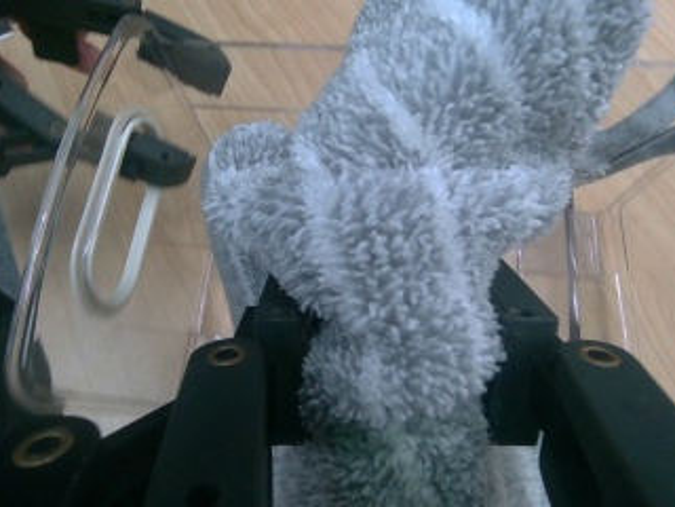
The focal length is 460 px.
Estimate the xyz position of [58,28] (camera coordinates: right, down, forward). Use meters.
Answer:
(-0.118, -0.095, 0.193)

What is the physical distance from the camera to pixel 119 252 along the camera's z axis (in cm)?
29.0

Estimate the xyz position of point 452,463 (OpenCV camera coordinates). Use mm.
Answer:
(19, 35, 75)

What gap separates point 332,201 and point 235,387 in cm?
3.3

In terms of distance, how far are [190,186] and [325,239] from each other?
0.820 feet

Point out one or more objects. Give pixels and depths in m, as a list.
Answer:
- fluffy cloth [425, 212]: 0.074 m

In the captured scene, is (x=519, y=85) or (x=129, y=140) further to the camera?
(x=129, y=140)

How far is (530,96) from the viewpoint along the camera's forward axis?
0.242 feet

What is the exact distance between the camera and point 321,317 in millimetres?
78

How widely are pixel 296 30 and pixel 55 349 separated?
27.4 centimetres

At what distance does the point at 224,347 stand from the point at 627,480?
0.184ft

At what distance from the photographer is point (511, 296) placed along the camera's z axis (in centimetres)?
8.1

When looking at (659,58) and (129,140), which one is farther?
(659,58)

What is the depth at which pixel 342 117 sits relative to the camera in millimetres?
79

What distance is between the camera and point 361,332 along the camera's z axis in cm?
7.4

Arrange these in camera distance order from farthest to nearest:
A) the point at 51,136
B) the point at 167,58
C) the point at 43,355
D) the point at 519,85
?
the point at 43,355
the point at 167,58
the point at 51,136
the point at 519,85

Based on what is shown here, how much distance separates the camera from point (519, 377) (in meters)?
0.08

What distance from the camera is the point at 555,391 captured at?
69 millimetres
